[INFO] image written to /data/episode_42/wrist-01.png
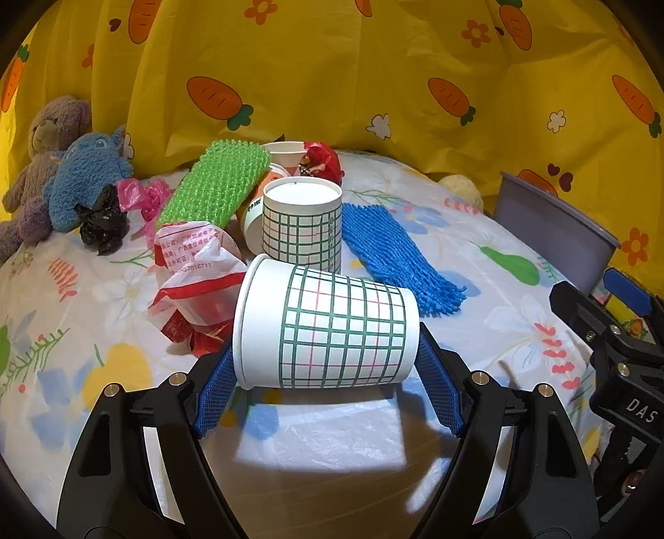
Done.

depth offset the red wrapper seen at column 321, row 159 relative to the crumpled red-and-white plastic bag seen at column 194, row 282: 10 cm
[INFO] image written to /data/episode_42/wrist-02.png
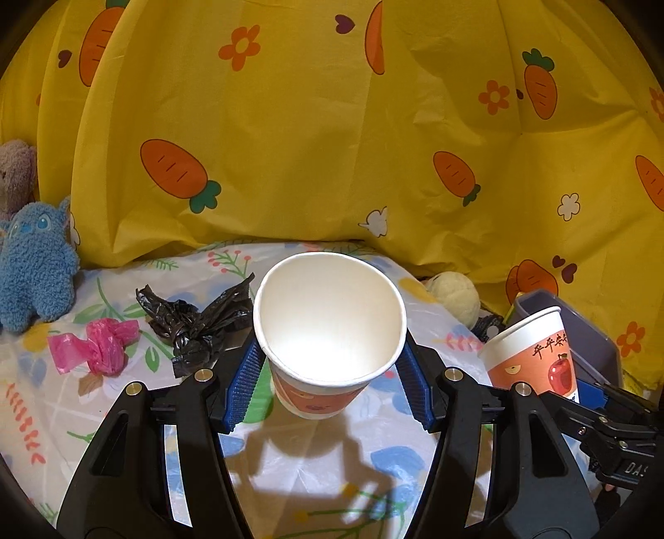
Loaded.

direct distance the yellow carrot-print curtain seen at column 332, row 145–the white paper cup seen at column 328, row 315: 27 cm
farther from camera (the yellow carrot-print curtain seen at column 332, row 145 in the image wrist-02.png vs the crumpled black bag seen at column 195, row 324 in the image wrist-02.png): the yellow carrot-print curtain
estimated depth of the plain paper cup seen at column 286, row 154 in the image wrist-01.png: 24 cm
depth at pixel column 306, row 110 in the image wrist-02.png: 29 cm
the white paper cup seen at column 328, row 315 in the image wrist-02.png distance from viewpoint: 12 cm
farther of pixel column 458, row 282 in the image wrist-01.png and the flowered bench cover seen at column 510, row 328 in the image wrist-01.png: pixel column 458, row 282 in the image wrist-01.png
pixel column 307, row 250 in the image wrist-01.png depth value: 15 cm
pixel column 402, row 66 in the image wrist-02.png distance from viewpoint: 36 cm
